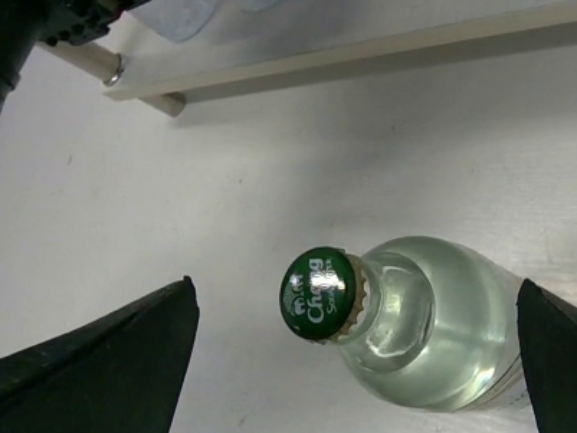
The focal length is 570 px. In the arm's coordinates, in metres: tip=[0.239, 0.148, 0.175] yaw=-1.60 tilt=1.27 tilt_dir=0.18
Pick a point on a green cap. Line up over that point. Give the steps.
Green cap: at (320, 288)
Going straight down, the gripper lands at: (377, 304)
Offset right in the image ~ -0.011 m
Offset up in the image ~ 0.004 m
Image right, in the arm's axes = (cos(yaw), sin(yaw)) = (cos(-1.60), sin(-1.60)) = (-0.029, -1.000)
Image up, in the arm's axes = (-sin(yaw), cos(yaw)) = (1.000, -0.029)
Move = offset right * image right + offset up * image up = -0.011 * (-0.029, -1.000) + 0.004 * (1.000, -0.029) = (0.004, 0.011) m
Target = tip + move = (0.239, 0.148) + (0.004, 0.011) = (0.243, 0.159) m
Length of the move = sqrt(0.004**2 + 0.011**2) = 0.012 m
Lined up before moving (within 0.02 m)? 0.012 < 0.02, so yes
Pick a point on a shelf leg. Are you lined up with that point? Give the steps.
Shelf leg: at (92, 58)
Going straight down, the gripper lands at: (377, 304)
Offset right in the image ~ -0.311 m
Offset up in the image ~ 0.242 m
Image right, in the arm's axes = (cos(yaw), sin(yaw)) = (cos(-1.60), sin(-1.60)) = (-0.029, -1.000)
Image up, in the arm's axes = (-sin(yaw), cos(yaw)) = (1.000, -0.029)
Move = offset right * image right + offset up * image up = -0.311 * (-0.029, -1.000) + 0.242 * (1.000, -0.029) = (0.251, 0.304) m
Target = tip + move = (0.239, 0.148) + (0.251, 0.304) = (0.490, 0.452) m
Length of the move = sqrt(0.251**2 + 0.304**2) = 0.394 m
Lined up (within 0.02 m)? 0.394 >= 0.02, so no
